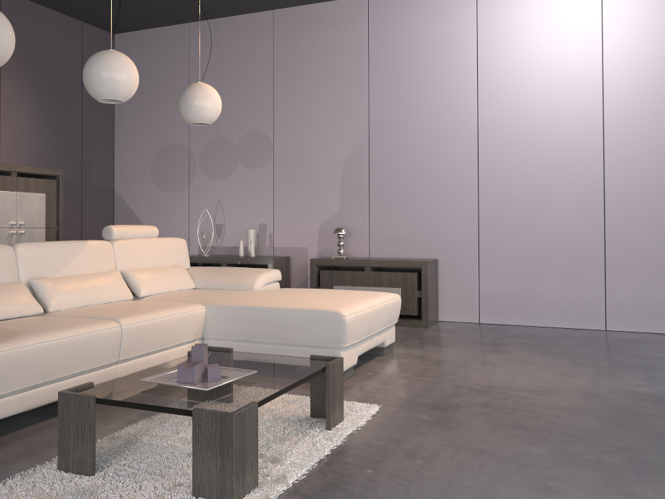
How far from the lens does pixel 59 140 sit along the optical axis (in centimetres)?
628

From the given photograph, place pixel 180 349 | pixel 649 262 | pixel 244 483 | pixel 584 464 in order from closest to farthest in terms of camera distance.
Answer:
pixel 244 483 → pixel 584 464 → pixel 180 349 → pixel 649 262

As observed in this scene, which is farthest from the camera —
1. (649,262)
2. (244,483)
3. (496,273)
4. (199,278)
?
(496,273)

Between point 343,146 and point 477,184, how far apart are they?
4.30 ft

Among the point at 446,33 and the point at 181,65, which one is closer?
the point at 446,33

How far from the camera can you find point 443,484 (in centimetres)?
213

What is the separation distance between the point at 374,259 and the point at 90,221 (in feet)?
10.4

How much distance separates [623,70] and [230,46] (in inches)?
145

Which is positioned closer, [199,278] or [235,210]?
[199,278]

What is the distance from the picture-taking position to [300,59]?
6.11 m

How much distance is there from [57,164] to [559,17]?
4879 mm

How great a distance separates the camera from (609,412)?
2.94m

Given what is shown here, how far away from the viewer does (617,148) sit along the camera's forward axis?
5083 millimetres

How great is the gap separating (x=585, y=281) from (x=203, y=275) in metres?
3.05

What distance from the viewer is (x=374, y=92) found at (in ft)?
19.1

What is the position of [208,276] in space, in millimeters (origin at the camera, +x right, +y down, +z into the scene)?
(-881, 192, 4516)

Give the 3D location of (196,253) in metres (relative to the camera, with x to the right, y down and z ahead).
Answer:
(-1.42, 0.04, 6.63)

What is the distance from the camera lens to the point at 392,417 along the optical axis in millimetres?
2863

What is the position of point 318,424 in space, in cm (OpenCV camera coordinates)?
(-6, 73, 272)

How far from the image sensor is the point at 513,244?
5.42 m

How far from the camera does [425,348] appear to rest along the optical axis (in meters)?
4.44

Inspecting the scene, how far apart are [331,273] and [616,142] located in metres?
2.58

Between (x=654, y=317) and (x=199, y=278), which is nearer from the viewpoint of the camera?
(x=199, y=278)
